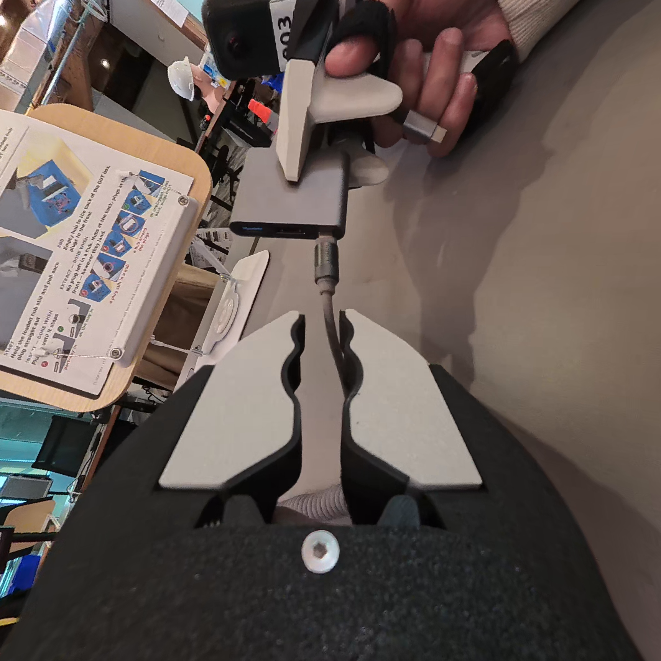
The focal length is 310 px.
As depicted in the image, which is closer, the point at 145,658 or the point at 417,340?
the point at 145,658

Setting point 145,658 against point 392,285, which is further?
point 392,285

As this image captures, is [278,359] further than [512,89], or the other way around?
[512,89]

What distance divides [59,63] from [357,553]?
767.1 centimetres

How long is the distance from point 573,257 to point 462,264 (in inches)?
2.16

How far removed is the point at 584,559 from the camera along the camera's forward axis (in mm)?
52

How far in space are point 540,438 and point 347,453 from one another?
100 millimetres

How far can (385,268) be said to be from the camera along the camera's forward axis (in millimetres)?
243

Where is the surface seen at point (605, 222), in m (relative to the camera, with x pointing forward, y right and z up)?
(0.137, 0.120, 0.047)

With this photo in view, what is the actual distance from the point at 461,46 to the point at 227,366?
215 millimetres

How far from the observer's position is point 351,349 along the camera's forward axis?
101mm

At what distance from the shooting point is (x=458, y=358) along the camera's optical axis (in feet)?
0.550

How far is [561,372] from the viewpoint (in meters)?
0.130

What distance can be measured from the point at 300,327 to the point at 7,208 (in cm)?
45.5

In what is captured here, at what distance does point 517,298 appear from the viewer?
0.510ft

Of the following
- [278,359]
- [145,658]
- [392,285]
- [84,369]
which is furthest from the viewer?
[84,369]

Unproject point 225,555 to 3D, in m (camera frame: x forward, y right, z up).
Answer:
(0.047, -0.016, -0.035)

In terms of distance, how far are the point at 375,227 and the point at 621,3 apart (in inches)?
6.90

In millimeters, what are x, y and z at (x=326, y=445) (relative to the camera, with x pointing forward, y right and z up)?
(225, -3, -84)

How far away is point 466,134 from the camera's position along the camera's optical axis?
226mm

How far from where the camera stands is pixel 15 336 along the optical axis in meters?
0.336

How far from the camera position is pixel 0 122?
37.1 centimetres

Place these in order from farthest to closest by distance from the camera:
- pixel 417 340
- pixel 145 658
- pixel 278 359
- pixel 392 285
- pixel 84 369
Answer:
pixel 84 369 > pixel 392 285 > pixel 417 340 > pixel 278 359 > pixel 145 658
